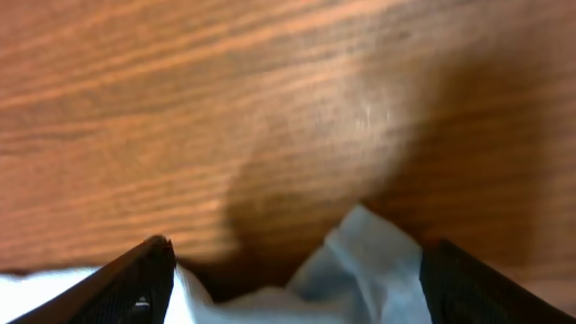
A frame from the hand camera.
what in-plane offset gets the end effector aligned with the blue cloth seen at (354, 285) in the wrist cam view
Report lengths in m.
Answer: 0.018m right; 0.018m down
How much farther forward along the gripper's axis is the blue cloth seen at (354, 285) than the fingertips? Report lengths in m.
Answer: 0.007m
